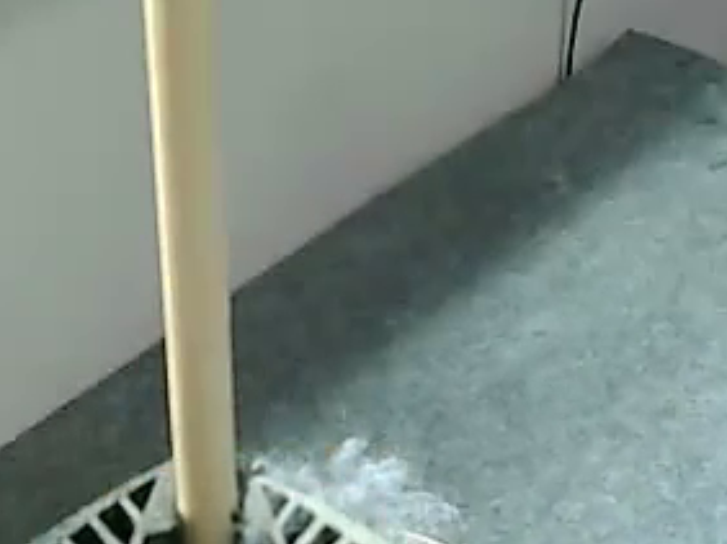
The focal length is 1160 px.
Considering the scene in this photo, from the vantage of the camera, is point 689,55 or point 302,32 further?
point 689,55

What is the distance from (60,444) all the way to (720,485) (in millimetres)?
316

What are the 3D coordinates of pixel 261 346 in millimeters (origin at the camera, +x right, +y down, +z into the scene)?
(-55, 40, 625)

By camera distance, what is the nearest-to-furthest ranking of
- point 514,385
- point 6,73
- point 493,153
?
point 6,73 → point 514,385 → point 493,153

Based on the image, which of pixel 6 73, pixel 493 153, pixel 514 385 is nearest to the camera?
pixel 6 73

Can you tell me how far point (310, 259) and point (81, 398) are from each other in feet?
0.516

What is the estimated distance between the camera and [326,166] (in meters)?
0.671

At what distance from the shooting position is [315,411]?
58.4 cm

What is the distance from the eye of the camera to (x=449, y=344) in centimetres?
61.0

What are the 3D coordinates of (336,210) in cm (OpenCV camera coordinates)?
(-1.6, -3.7, 69.5)

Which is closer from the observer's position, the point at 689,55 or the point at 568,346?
the point at 568,346

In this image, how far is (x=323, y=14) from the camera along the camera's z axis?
61.8cm

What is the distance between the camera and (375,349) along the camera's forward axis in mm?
613

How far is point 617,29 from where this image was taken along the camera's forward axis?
82.2 centimetres

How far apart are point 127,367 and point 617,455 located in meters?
0.259

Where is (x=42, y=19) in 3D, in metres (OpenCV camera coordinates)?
(-0.138, -0.109, 0.497)

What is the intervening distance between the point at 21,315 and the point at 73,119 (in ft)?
0.334

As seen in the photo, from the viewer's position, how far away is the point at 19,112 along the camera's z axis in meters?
0.509

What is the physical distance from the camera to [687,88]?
76.6 centimetres

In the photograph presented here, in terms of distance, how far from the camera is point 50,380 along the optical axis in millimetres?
590

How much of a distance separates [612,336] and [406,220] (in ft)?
0.495

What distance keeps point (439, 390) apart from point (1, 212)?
23.0cm
